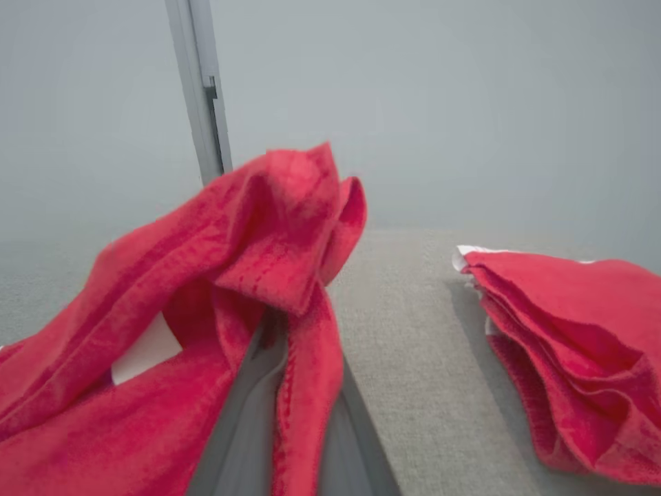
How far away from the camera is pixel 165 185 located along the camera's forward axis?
0.67m

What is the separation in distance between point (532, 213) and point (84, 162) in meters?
0.90

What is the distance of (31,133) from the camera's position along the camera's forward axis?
59.9 centimetres

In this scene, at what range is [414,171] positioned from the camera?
67.3cm

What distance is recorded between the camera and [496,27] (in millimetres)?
574

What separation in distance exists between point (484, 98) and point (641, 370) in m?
0.58

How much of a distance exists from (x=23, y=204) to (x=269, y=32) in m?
0.64

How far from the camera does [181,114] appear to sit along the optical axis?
0.61 m

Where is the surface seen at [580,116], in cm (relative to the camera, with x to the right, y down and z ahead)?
(42.3, -22.4, 64.4)

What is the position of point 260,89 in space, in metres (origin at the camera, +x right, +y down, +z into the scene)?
(-0.124, -0.272, 0.593)

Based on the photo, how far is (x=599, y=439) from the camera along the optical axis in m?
0.14

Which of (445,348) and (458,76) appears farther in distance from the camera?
(458,76)

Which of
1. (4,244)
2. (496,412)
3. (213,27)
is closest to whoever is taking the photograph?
(496,412)

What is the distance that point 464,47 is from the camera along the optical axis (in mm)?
583

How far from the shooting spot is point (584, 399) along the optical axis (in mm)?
145

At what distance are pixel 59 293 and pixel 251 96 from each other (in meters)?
0.46

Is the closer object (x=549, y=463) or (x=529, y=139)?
(x=549, y=463)

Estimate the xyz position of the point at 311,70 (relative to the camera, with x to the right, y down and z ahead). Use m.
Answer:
(-0.036, -0.294, 0.584)

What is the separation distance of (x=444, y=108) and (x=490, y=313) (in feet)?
1.67

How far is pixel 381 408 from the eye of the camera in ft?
0.58

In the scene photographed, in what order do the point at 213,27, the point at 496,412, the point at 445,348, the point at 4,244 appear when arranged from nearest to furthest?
the point at 496,412 → the point at 445,348 → the point at 4,244 → the point at 213,27

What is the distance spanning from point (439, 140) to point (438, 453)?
1.917 feet

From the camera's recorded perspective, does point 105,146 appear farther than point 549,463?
Yes
